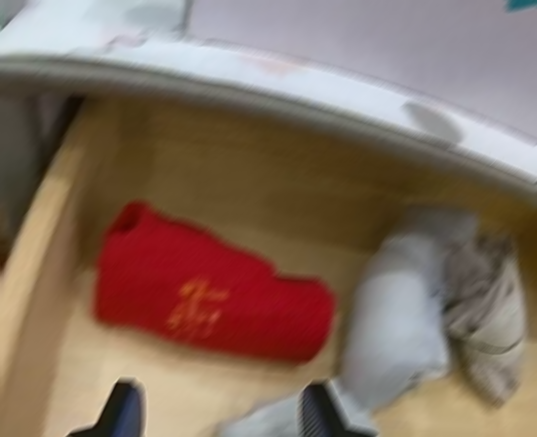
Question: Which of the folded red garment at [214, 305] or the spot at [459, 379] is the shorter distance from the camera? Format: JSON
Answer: {"result": "folded red garment at [214, 305]"}

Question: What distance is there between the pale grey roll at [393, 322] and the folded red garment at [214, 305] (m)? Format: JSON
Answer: {"result_m": 0.096}

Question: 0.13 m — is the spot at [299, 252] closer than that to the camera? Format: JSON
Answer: {"result": false}

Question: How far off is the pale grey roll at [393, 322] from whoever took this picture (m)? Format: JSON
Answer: {"result_m": 0.227}

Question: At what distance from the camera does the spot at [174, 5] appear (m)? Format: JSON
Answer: {"result_m": 0.204}

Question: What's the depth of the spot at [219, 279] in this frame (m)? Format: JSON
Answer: {"result_m": 0.212}

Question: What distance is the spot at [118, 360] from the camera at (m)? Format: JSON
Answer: {"result_m": 0.218}

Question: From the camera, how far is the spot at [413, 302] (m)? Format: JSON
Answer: {"result_m": 0.238}

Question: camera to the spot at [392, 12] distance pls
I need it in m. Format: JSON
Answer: {"result_m": 0.174}

